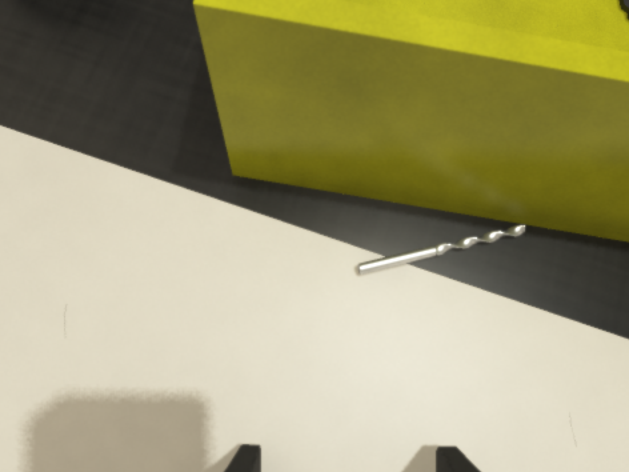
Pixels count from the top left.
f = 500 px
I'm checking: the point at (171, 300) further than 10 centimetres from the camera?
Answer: yes
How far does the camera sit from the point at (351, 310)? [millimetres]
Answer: 175 millimetres.
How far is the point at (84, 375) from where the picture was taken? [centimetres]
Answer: About 16.3 centimetres.
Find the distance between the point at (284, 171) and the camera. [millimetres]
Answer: I'd say 178 millimetres.
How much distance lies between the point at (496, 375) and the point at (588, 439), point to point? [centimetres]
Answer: roughly 3.7 centimetres
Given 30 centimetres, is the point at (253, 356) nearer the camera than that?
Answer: yes
